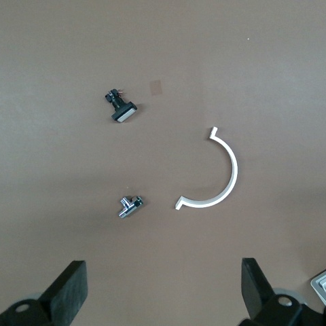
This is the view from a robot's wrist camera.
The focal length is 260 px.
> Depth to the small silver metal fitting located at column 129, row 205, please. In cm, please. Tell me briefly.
About 57.5 cm.
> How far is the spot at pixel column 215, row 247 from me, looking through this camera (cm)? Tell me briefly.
Around 59.1 cm.
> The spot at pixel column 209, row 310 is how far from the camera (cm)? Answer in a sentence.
The depth is 61.2 cm.
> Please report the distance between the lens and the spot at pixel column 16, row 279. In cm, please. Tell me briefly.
Depth: 63.3 cm.
